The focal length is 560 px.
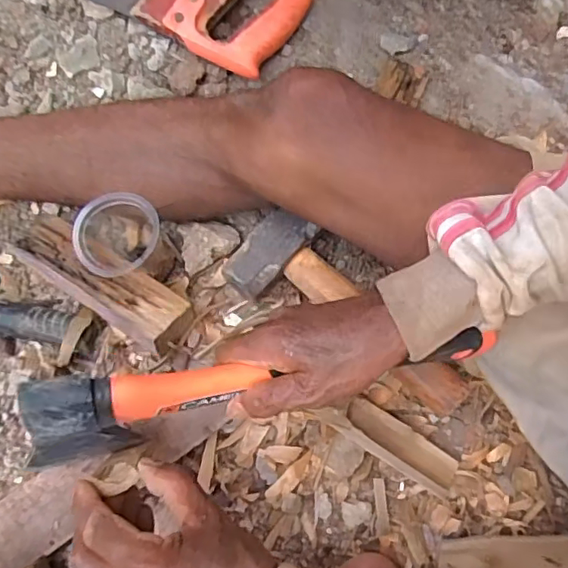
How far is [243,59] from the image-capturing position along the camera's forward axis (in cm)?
56.2

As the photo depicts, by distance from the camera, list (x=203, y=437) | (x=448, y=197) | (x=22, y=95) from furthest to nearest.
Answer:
(x=22, y=95) > (x=203, y=437) > (x=448, y=197)

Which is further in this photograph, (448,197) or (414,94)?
(414,94)

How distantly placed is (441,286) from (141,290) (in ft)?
0.887

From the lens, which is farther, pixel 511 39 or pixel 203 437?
pixel 511 39

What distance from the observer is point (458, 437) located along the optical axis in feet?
1.727

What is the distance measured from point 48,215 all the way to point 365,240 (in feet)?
0.986

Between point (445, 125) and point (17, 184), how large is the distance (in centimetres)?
37.8

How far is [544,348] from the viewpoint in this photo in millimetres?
419

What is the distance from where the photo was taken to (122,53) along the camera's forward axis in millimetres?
588

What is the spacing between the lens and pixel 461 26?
611 millimetres

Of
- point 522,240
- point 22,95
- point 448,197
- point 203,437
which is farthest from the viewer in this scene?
point 22,95

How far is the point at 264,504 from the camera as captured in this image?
19.31 inches

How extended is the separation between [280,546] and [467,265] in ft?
1.003

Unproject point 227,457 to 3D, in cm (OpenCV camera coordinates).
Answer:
(-4.8, 15.4, 50.5)

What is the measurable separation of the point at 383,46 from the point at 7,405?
0.510 meters

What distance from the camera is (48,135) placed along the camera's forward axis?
0.505 metres

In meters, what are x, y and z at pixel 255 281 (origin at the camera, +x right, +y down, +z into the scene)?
(-0.024, -0.002, 0.505)

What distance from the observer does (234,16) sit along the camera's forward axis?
60.0 centimetres

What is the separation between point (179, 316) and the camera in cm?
49.1

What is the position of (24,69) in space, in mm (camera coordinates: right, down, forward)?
(-255, -212, 585)

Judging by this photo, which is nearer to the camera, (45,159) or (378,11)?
(45,159)

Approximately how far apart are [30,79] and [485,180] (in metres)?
0.452
